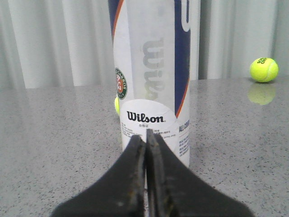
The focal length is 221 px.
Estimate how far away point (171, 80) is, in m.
0.193
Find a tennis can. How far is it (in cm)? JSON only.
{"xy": [153, 76], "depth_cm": 19.0}
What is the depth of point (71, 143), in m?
0.341
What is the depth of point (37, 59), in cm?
63.8
